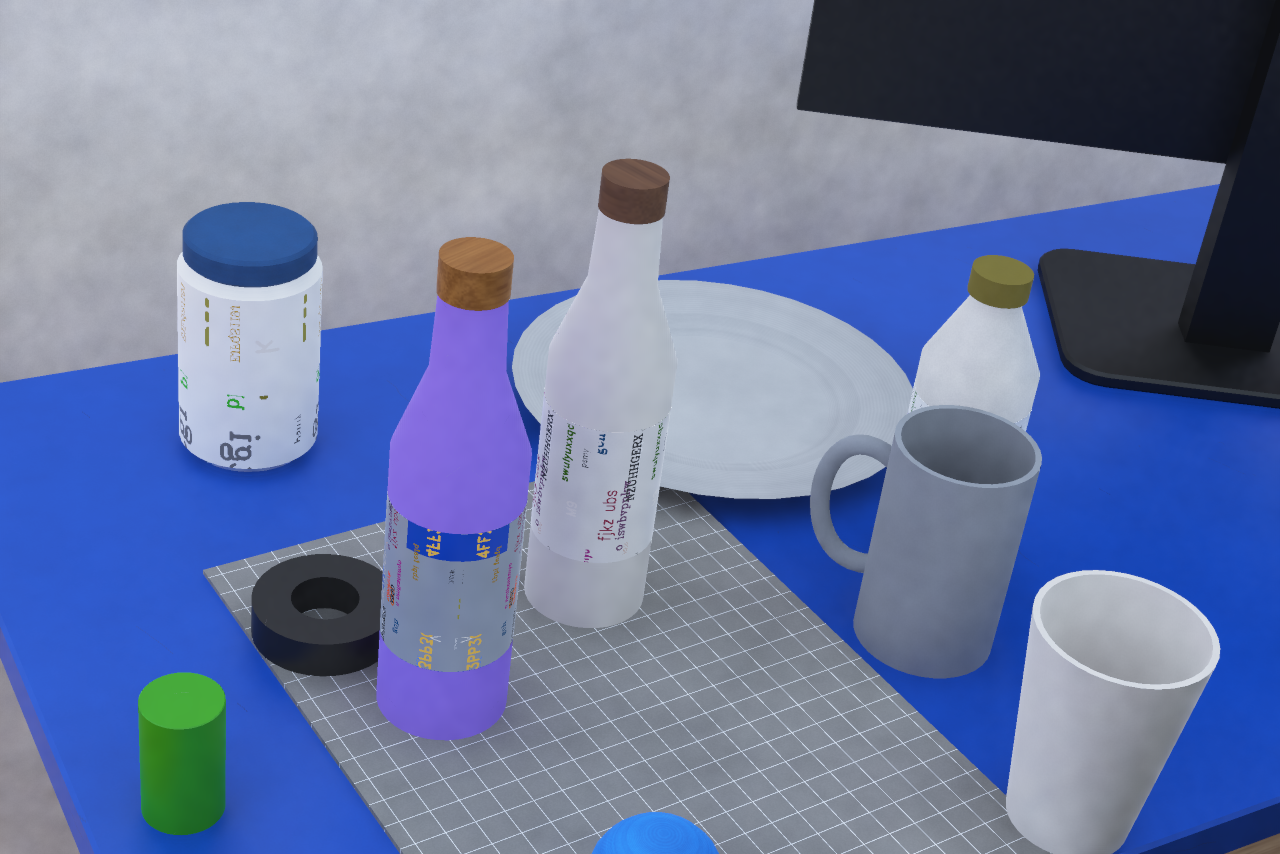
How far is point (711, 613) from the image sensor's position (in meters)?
0.988

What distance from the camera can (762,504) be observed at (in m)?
1.078

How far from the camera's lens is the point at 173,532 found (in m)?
0.997

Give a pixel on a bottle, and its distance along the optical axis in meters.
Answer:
[605, 416], 0.900 meters

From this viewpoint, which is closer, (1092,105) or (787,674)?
(787,674)

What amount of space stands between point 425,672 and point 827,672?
207 mm

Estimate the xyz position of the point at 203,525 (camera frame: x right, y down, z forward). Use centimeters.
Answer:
(-22.1, 5.0, 100.5)

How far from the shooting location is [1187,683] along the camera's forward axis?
0.808 metres

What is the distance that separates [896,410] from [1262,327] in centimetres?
27.8

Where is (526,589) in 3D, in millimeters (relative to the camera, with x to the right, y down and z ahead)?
(-56, 80, 981)

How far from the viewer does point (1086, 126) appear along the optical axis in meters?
1.219

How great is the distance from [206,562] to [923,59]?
531 millimetres

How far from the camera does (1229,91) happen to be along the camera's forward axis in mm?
1202

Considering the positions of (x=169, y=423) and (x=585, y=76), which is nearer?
(x=169, y=423)

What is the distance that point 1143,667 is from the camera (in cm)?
87.7

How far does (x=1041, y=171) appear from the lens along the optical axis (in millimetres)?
1711

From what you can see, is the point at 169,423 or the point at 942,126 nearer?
the point at 169,423

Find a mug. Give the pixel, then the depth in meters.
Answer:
[935,535], 0.926 meters

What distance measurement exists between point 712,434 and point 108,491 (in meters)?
0.331
